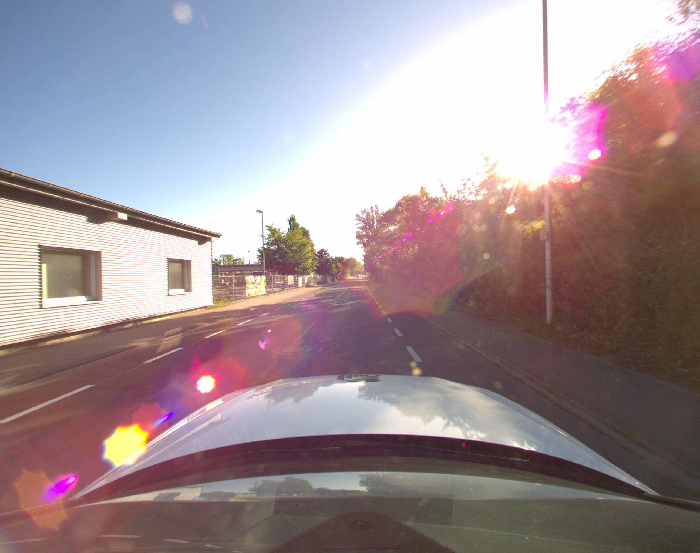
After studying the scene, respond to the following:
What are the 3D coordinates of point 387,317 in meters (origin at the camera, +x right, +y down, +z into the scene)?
(1.15, 1.47, 9.16)

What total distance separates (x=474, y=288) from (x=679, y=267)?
6.13 metres

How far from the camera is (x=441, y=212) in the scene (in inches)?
628

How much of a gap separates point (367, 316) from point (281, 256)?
21590 millimetres

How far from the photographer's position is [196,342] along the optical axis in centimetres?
629

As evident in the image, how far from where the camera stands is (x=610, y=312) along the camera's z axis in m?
4.76

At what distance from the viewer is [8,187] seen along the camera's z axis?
5.69m

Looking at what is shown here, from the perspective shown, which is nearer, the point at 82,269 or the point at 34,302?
the point at 34,302

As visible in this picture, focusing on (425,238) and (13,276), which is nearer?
(13,276)

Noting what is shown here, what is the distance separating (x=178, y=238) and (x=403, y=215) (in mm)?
11905

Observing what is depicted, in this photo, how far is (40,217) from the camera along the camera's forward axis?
6210 millimetres

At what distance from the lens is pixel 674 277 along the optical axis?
11.9ft

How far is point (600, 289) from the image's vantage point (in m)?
4.78

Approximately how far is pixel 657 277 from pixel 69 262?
505 inches

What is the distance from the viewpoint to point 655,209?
4294 mm

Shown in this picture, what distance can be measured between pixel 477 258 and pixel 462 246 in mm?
919

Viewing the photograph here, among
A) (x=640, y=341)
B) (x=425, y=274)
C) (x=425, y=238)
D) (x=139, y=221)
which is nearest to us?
(x=640, y=341)

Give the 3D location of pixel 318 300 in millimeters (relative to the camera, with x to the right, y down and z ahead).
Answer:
(-2268, 1558, 16307)

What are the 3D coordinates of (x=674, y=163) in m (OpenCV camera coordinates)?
(3.95, -1.36, 3.23)

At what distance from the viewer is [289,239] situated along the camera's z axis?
2810 cm

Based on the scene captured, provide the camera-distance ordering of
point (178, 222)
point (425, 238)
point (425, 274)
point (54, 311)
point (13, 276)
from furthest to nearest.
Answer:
1. point (425, 274)
2. point (425, 238)
3. point (178, 222)
4. point (54, 311)
5. point (13, 276)

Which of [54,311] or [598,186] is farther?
[54,311]

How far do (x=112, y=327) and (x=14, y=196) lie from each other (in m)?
4.07
